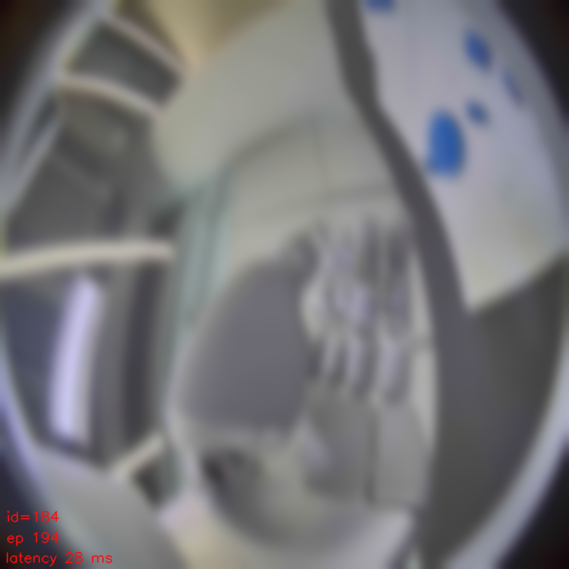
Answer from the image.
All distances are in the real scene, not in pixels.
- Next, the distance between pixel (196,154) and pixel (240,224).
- 2.4 feet
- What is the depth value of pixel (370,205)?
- 3.6 feet
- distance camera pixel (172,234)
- 5.7 feet
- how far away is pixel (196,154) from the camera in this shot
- 3.9 feet
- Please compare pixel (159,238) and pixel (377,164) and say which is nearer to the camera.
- pixel (377,164)
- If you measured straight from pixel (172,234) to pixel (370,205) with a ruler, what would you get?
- 7.3 feet
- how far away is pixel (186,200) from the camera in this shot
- 5.9 feet
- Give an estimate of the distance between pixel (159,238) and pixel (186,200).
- 1.8 feet
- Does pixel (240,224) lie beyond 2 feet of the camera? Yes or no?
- yes
